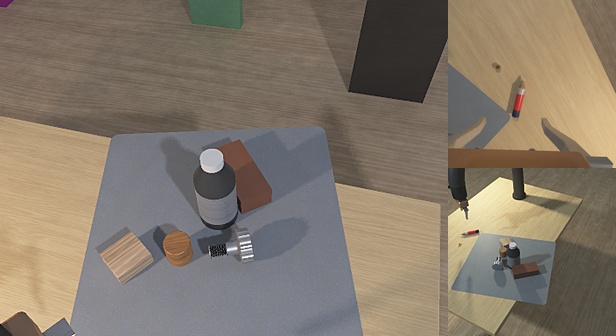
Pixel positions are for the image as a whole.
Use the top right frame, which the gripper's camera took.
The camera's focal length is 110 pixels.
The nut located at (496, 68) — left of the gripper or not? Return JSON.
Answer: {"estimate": true}
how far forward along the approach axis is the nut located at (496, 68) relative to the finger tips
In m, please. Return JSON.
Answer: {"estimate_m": 0.128}
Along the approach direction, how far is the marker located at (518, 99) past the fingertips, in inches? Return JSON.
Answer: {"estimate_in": 4.6}
